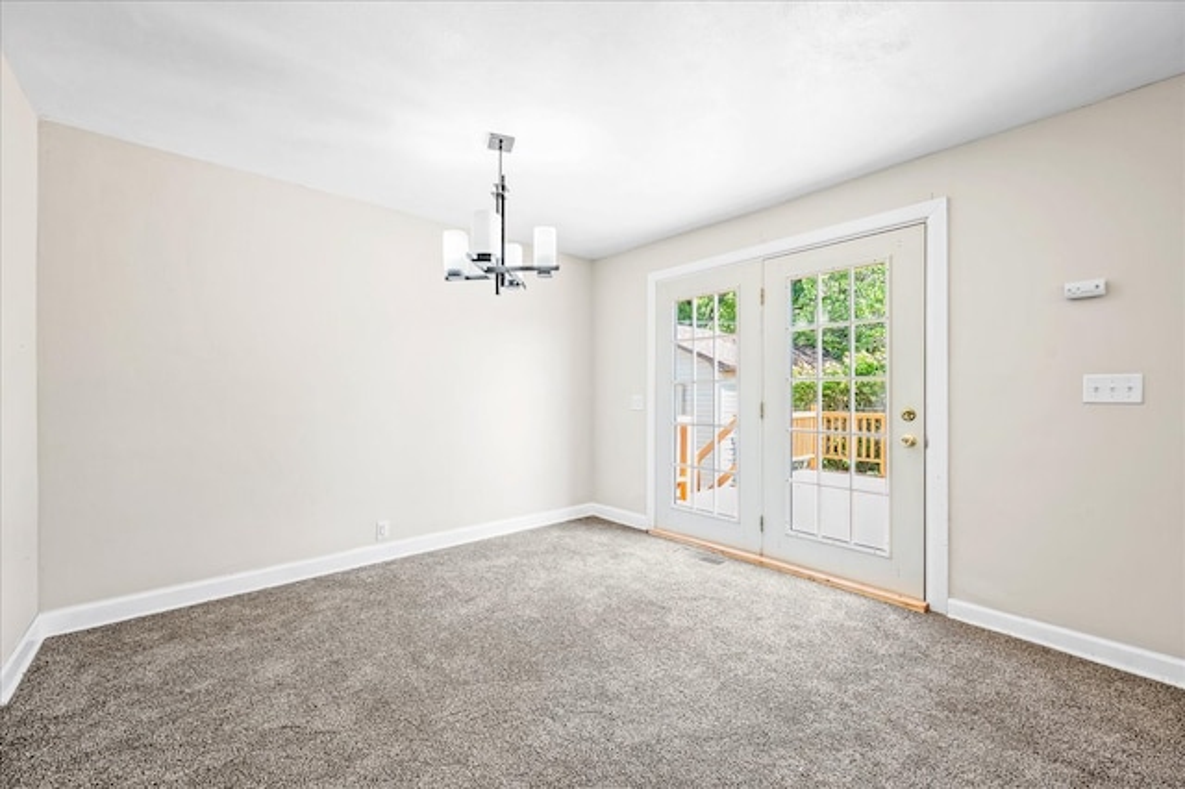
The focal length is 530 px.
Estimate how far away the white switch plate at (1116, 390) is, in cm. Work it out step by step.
Edge pixels: (1082, 388), (1143, 388)
Physical size ≈ 27.2 cm
Size in pixels = 1143 − 1082 = 61 px
Distance = focal length × physical size ÷ size in pixels = 530 × 27.2 ÷ 61 = 236.3 cm
